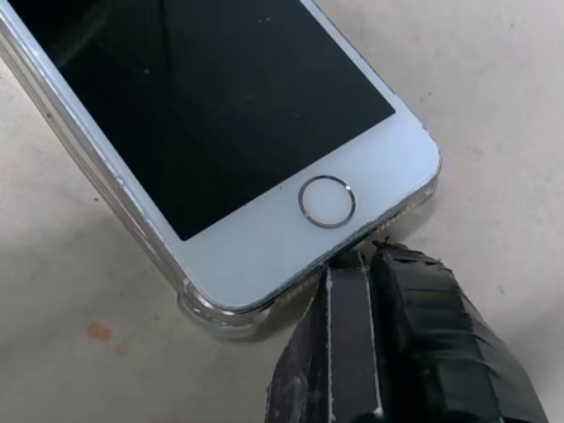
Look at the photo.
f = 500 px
### How far back from the surface at (74,179) is the surface at (427,126) along the optical axis? Round it.
around 2 centimeters

### How far back from the surface at (141,132) is the surface at (456,3) along the optical axis? Round it.
around 5 centimeters

### How far back from the surface at (389,128) is the surface at (463,66) along the optical axis? Round it.
around 3 centimeters

### Distance, the surface at (141,132) to the surface at (463,66)? Round it.
around 8 centimeters

### Let me know the depth of the surface at (264,70). Round it.
around 10 centimeters

### Please compute the straight-line distance between the surface at (389,128) and the surface at (264,70). Round it.
around 3 centimeters

